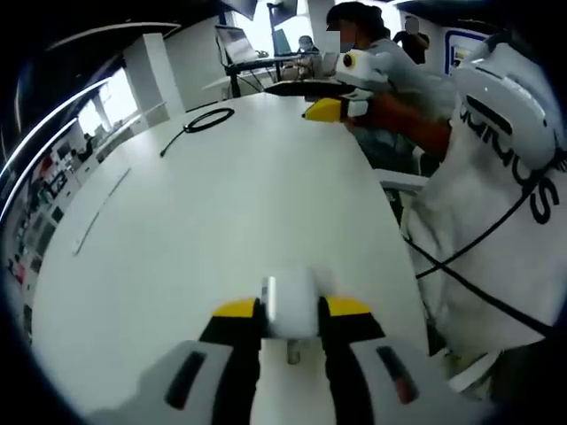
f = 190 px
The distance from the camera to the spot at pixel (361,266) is 14.1 cm.
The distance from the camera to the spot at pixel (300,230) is 17.5 cm.
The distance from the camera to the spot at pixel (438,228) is 25.2 cm.
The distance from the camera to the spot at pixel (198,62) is 326.9 cm.
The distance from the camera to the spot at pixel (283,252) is 16.2 cm.
